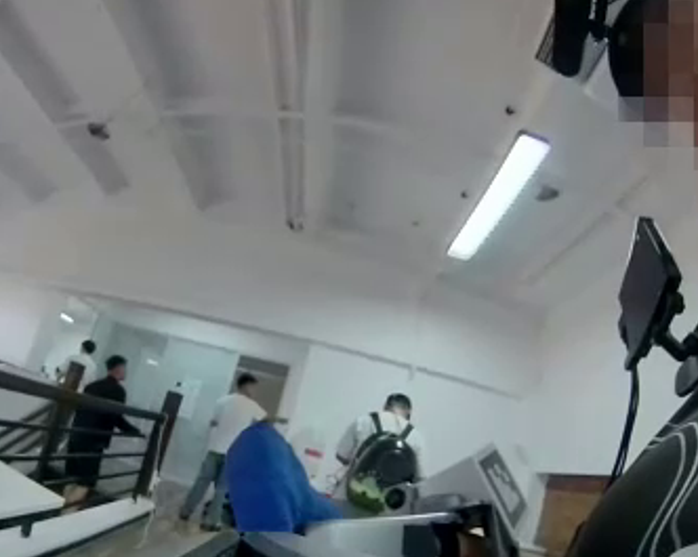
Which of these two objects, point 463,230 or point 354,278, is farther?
point 354,278

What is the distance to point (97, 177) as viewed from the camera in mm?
3259

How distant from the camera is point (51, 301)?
3.096 m

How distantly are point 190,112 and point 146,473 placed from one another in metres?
3.535

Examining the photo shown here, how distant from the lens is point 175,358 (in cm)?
423.2

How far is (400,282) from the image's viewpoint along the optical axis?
12.409 ft

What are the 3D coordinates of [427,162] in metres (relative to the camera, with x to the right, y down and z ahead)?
(0.673, -0.964, 2.852)

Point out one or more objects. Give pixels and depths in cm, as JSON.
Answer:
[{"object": "cloth", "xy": [263, 482], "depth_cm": 14.2}]

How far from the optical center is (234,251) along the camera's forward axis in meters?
3.567

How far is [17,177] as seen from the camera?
2.928m

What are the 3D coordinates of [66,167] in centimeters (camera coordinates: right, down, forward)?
(-337.4, -173.6, 313.5)

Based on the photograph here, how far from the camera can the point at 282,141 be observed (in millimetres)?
2728

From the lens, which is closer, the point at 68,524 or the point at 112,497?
the point at 68,524

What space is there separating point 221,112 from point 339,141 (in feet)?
3.374

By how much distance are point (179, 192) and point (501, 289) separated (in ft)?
13.252

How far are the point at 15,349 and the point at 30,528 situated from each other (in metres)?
3.137

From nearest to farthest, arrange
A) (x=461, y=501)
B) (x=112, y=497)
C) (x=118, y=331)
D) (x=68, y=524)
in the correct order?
(x=461, y=501), (x=68, y=524), (x=112, y=497), (x=118, y=331)

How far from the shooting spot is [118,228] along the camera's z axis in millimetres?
3460
